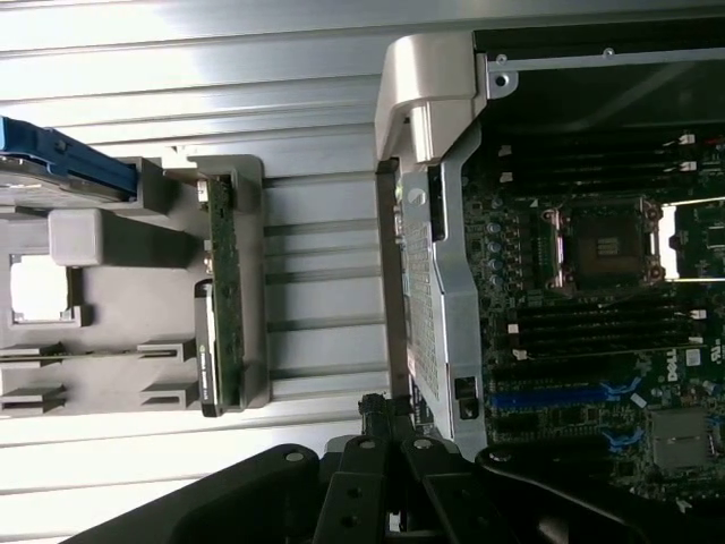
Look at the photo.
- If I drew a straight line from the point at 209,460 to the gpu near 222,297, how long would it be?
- 162 millimetres.
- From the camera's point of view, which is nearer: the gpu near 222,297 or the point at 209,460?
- The gpu near 222,297.
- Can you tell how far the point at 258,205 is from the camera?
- 364 millimetres.
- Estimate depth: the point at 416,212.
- 219 millimetres.
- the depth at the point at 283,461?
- 97 millimetres.
